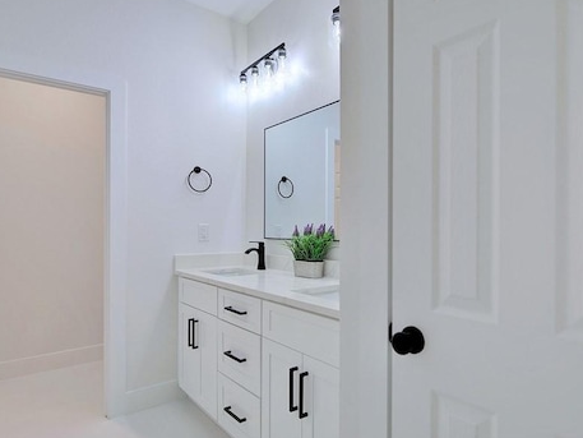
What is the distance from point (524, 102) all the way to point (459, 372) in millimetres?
531

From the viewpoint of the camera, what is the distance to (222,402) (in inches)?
76.6

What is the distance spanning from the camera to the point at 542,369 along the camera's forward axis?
654 millimetres

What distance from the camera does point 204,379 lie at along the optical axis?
7.02 ft

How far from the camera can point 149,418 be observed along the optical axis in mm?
2292

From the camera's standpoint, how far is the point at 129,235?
2.39 meters

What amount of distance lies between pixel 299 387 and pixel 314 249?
0.84 m

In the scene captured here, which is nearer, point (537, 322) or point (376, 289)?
point (537, 322)

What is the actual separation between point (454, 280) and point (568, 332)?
21 centimetres

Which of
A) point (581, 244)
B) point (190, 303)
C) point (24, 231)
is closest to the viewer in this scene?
point (581, 244)

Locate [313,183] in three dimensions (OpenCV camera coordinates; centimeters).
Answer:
(13, -21, 229)

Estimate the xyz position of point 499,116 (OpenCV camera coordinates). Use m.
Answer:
(0.39, -0.19, 0.72)

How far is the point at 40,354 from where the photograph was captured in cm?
305

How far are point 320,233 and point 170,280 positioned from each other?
105cm

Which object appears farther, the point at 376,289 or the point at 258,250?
the point at 258,250

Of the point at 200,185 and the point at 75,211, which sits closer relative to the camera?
the point at 200,185

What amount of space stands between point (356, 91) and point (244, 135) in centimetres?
196

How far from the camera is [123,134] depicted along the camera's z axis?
2.37m

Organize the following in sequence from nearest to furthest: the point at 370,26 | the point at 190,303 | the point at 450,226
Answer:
the point at 450,226
the point at 370,26
the point at 190,303

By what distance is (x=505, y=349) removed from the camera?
704mm

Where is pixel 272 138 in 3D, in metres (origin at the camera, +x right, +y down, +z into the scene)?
(-0.12, -0.53, 2.59)

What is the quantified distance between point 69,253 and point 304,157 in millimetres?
2146

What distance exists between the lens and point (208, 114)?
2707 millimetres
